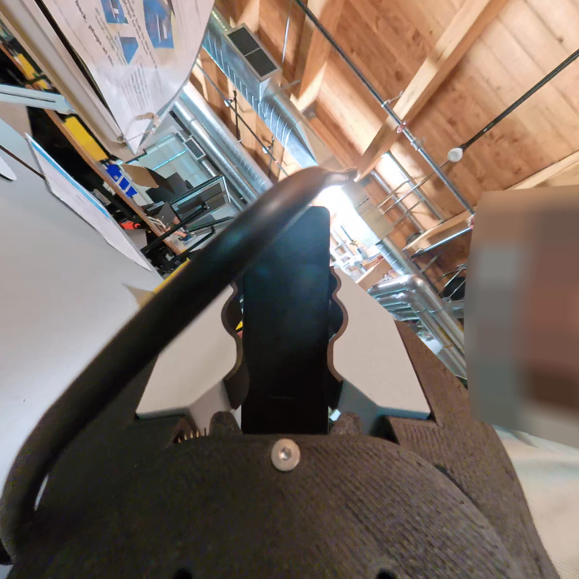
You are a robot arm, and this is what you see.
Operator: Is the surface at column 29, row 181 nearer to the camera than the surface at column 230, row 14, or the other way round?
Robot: The surface at column 29, row 181
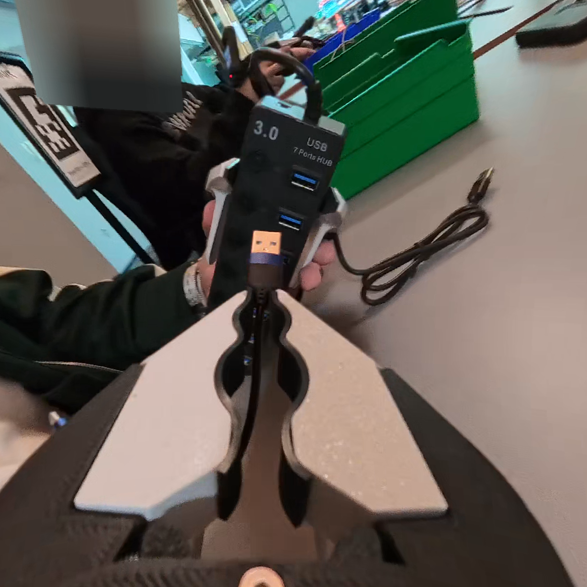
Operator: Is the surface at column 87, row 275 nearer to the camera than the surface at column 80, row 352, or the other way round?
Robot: The surface at column 80, row 352
